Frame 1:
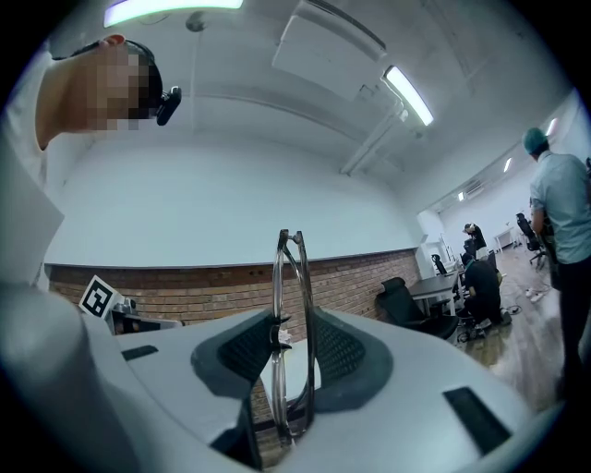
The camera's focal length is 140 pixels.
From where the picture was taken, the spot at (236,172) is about 1.24 meters away.
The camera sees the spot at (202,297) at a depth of 0.87 meters.
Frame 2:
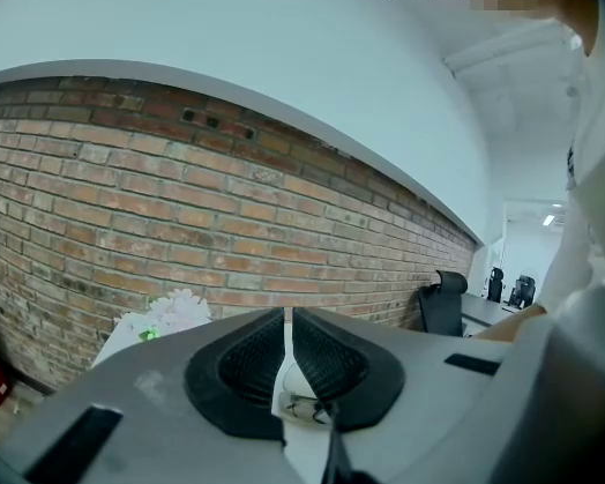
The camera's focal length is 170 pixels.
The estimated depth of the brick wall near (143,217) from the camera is 0.36 meters.
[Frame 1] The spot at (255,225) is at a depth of 1.12 meters.
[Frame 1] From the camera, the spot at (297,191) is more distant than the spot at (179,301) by 0.69 meters.
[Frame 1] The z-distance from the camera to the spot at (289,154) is 1.69 meters.
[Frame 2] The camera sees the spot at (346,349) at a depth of 0.07 meters.
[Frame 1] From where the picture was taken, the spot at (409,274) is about 2.04 meters away.
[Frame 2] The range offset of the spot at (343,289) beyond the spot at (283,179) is 0.22 meters.
